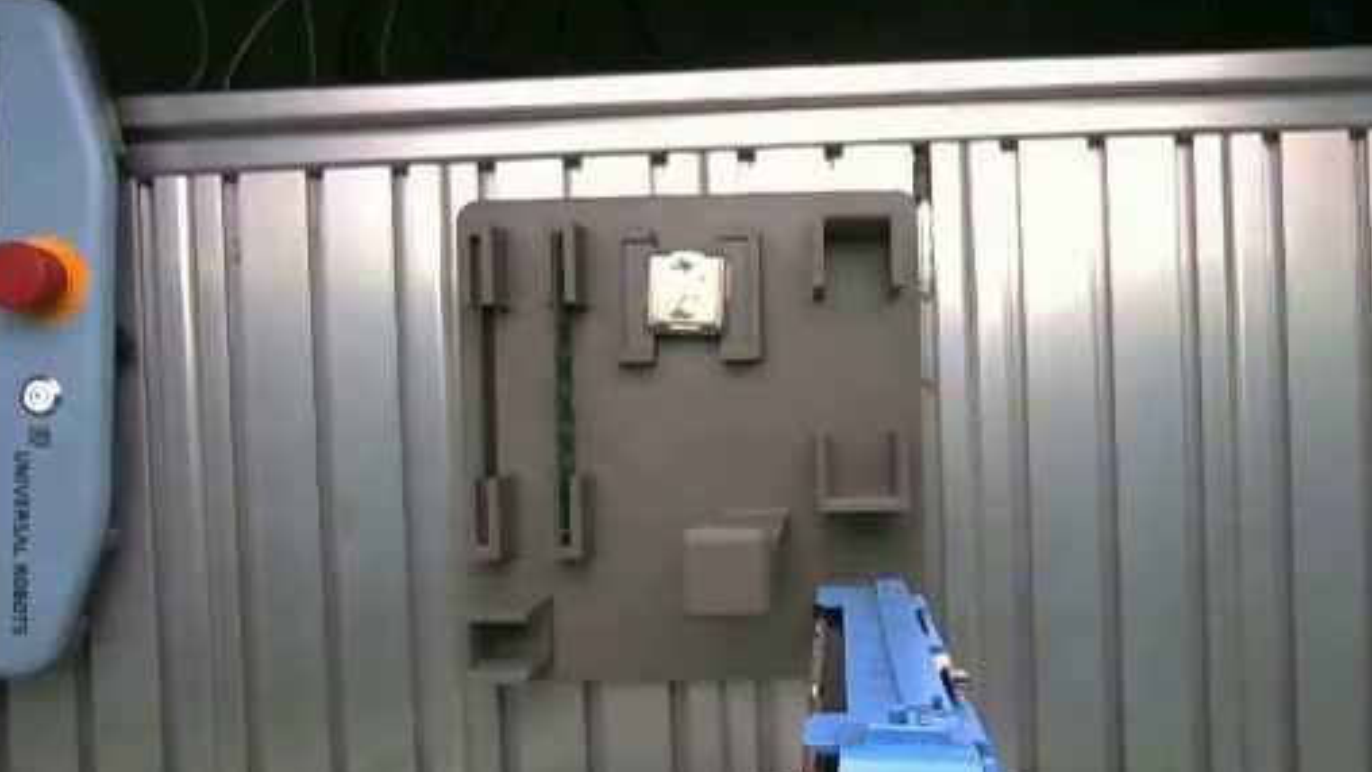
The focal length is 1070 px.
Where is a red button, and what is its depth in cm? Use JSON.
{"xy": [20, 279], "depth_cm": 43.5}
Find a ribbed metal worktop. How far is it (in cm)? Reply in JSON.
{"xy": [1319, 427], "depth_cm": 48.8}
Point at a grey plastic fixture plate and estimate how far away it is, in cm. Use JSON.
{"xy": [690, 427], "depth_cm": 47.8}
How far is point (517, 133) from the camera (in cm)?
48.7
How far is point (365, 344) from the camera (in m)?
0.490
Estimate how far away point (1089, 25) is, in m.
1.324
